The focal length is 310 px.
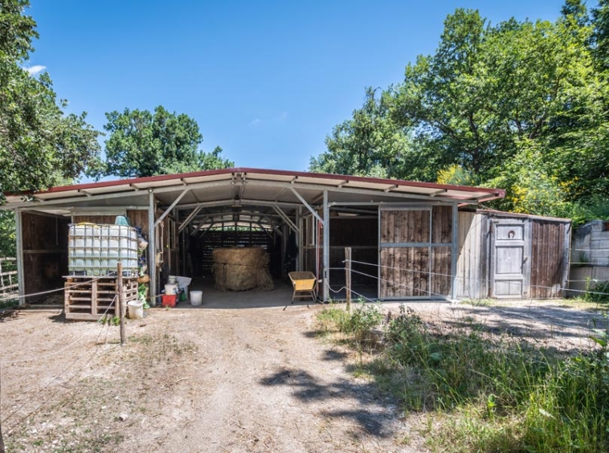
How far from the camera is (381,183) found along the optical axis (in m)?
6.38

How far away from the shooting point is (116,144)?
20406 millimetres

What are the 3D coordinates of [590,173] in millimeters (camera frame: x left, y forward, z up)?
(-9996, 10859, 1865)

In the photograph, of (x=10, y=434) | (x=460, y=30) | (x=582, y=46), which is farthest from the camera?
(x=460, y=30)

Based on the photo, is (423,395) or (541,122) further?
(541,122)

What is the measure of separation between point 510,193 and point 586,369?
10.5 meters

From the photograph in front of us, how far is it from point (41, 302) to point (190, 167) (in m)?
15.2

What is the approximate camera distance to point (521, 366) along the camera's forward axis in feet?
9.28

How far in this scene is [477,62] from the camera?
17203 mm

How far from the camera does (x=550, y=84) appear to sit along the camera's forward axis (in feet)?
46.4

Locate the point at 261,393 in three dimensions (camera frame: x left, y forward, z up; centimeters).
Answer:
(42, 304, -164)

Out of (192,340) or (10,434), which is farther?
(192,340)

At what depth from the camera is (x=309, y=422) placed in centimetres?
254

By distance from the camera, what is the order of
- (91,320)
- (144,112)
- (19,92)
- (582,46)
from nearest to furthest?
(91,320) → (19,92) → (582,46) → (144,112)

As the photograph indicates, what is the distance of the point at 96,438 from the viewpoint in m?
2.29

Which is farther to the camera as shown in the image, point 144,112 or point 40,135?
point 144,112

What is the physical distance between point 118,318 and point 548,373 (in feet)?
20.3

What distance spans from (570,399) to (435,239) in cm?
529

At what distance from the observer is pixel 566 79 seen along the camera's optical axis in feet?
45.0

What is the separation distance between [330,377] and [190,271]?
11175 mm

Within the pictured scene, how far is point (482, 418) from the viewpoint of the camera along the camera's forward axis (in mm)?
2420

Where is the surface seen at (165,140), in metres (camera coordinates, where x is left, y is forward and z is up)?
(9.65, 21.55, 5.93)

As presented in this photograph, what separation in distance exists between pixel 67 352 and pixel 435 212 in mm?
7366
